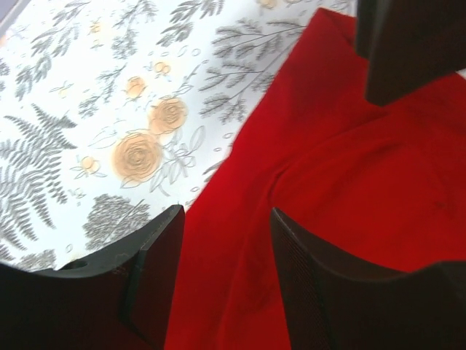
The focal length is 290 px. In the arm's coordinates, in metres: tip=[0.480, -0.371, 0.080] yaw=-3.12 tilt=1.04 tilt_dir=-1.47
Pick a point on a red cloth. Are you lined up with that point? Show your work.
Red cloth: pixel (371, 176)
Spot straight below the gripper: (236, 215)
Offset right in the picture ≈ 0.093 m
Offset up in the picture ≈ 0.026 m
Picture right, in the arm's axes = (cos(yaw), sin(yaw)) = (cos(-3.12), sin(-3.12)) = (-1.000, -0.022)
Picture up, in the arm's axes = (-sin(yaw), cos(yaw)) = (0.022, -1.000)
Move = offset right × picture right + offset up × picture up = 0.093 × (-1.000, -0.022) + 0.026 × (0.022, -1.000) = (-0.092, -0.028) m
New position = tip + move = (0.480, -0.371) + (-0.092, -0.028) = (0.388, -0.399) m
Distance to move = √((-0.092)² + (-0.028)²) = 0.096 m
Lined up (within 0.02 m)? 0.096 ≥ 0.02, so no
